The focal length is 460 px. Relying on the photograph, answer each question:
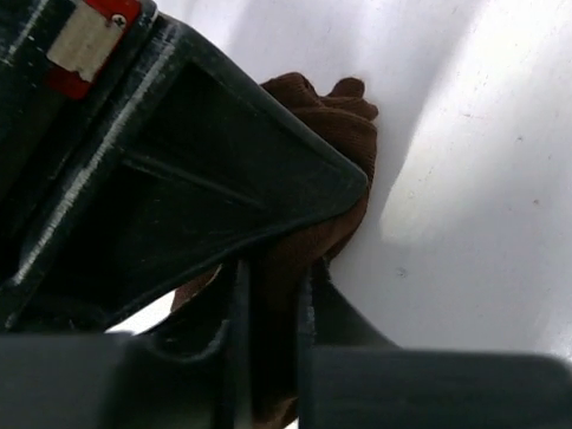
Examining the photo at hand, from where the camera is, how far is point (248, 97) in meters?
0.090

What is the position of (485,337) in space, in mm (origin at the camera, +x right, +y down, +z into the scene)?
(59, 36, 135)

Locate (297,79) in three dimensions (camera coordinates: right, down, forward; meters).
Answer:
(0.003, -0.035, 0.121)

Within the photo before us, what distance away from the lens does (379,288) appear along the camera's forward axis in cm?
15.1

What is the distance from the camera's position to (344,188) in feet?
0.418

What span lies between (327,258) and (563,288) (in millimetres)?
68

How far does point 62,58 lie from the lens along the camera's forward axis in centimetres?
6.5

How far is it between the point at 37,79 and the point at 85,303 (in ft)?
0.164

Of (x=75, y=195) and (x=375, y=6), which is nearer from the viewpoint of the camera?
(x=75, y=195)

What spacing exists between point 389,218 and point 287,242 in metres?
0.041

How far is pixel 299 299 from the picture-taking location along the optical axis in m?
0.098

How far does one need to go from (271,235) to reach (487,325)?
71mm

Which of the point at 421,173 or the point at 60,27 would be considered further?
the point at 421,173

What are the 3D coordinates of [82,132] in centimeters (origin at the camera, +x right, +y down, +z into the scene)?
(-3.3, -1.3, 7.6)

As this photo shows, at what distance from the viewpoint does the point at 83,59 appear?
0.225 feet

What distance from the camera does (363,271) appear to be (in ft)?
0.504

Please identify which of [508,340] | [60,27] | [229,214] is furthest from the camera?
[508,340]

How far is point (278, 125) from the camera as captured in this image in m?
0.101

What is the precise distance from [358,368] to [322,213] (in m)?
0.095

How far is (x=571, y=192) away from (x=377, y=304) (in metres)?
0.066

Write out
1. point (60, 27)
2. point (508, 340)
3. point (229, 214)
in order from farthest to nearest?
point (508, 340) > point (229, 214) > point (60, 27)

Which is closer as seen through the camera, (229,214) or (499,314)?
(229,214)

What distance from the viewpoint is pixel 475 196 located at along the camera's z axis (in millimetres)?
136
